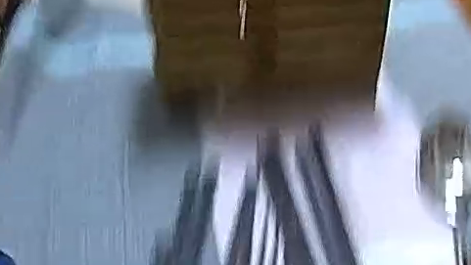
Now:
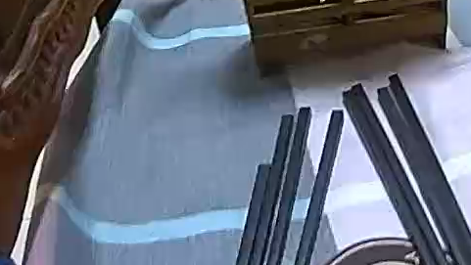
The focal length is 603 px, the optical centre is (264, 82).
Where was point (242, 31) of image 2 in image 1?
[150, 61]
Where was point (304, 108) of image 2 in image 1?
[212, 161]
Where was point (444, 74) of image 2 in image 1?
[370, 136]
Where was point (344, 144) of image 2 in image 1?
[255, 221]
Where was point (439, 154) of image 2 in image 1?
[354, 241]
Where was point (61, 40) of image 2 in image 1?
out of view
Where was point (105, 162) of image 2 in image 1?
out of view
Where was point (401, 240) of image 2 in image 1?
out of view
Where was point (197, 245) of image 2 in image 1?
out of view
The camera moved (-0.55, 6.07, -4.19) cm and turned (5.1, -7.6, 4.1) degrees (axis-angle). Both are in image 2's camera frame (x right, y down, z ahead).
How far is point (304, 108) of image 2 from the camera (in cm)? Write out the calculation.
Same point in image 1: (212, 161)
Lens distortion: small
Corrected for the turn = (212, 161) rotated by (-5.1, 7.6, -4.1) degrees = (300, 217)
Disparity in y = 217 - 108 = 109 px
Pixels from centre = 217 - 82 = 135 px
Depth = (focal length * move down - pixels from centre * move ahead) / disparity = (603 * 6.07 - 135 * (-4.19)) / 109 = (3660.21 - (-565.65)) / 109 = 4225.86 / 109 = 38.8 cm
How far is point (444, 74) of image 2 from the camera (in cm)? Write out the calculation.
Same point in image 1: (370, 136)
Lens distortion: too large to triangulate
Estimated depth: about 39.2 cm
